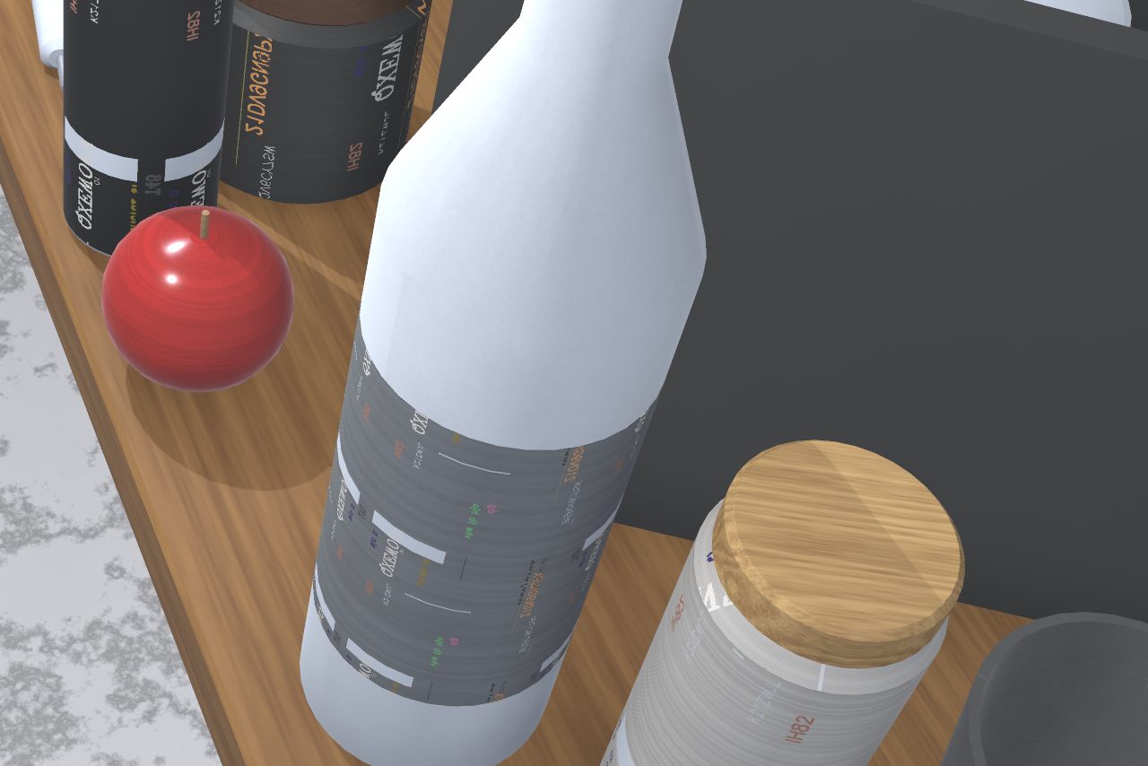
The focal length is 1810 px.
How far does the camera sit from the jar located at (796, 616) (mm)? The distance between the camera and the jar located at (796, 616) comes out to 407 millimeters.
Tell which is farther away: the surface at (655, 615) or the surface at (872, 494). Of the surface at (655, 615) and the surface at (872, 494), the one farther from the camera is the surface at (655, 615).
Give me the depth of the surface at (367, 336). [mm] The distance between the camera and the surface at (367, 336) comes out to 423 millimeters.
Which is farther from the spot the photo was taken from, the surface at (609, 246) or the surface at (695, 153)? Between the surface at (609, 246) and the surface at (695, 153), the one lying at greater depth is the surface at (695, 153).
Tell me how far into the scene the surface at (300, 626) sits, measured from the camera. [mm] As far as I can tell, the surface at (300, 626) is 548 millimeters from the camera.
How much distance separates the camera from the surface at (985, 298) (mm)? From where the picture was taken, the surface at (985, 298) is about 510 millimeters away.
The surface at (872, 494) and the jar located at (796, 616): distance (mm)? A string stretched from the surface at (872, 494) to the jar located at (796, 616) would measure 43 millimeters.
